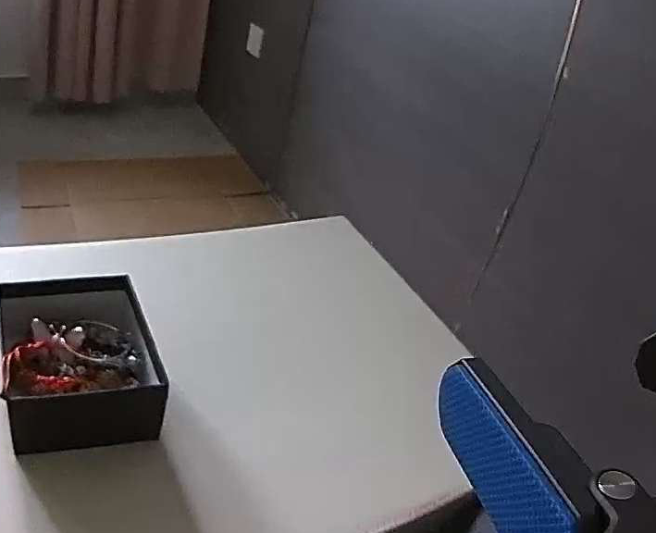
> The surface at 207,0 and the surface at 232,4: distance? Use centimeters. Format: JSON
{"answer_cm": 14.9}
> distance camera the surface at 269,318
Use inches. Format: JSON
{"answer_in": 19.9}
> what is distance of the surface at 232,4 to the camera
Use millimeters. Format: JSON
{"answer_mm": 1655}
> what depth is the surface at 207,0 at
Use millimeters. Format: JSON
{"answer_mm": 1742}
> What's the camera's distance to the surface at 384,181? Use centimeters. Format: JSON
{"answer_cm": 116.0}
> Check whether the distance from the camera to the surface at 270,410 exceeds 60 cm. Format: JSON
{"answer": false}
